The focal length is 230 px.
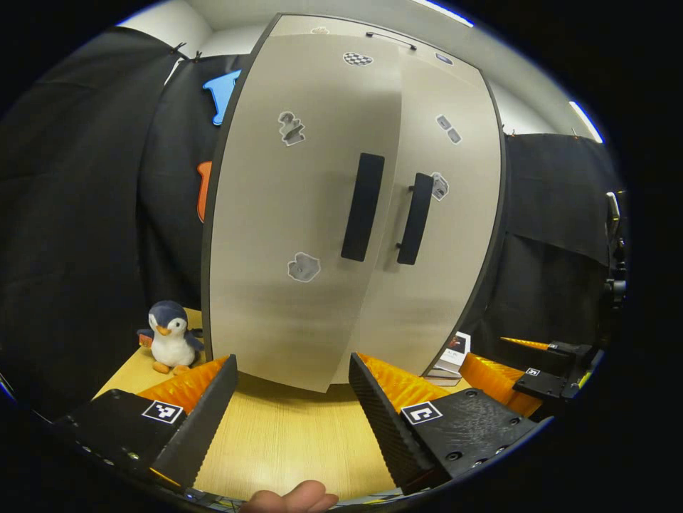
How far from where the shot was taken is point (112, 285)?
1.524ft

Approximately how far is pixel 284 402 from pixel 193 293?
2.168ft

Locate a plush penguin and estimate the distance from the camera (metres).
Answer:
(171,345), 0.403 metres

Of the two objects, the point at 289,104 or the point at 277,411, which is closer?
the point at 289,104

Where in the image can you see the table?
[274, 442]

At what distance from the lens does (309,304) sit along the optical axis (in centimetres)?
30.2

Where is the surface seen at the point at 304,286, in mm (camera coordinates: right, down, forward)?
(-49, 46, 296)

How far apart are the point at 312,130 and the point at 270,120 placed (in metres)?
0.061

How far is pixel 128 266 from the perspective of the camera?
547mm

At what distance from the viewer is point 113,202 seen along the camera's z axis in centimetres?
43.0

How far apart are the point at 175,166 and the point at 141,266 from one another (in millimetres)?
467

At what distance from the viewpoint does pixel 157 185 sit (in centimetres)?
59.0

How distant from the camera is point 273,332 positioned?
1.032 feet

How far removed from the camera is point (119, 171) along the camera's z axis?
1.366 ft

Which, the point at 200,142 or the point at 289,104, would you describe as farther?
the point at 200,142

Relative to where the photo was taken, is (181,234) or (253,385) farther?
(181,234)

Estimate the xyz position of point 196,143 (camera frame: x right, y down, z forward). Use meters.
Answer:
(-0.518, -0.494, 0.623)

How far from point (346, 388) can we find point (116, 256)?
2.884 ft

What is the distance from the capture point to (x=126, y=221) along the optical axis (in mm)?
512
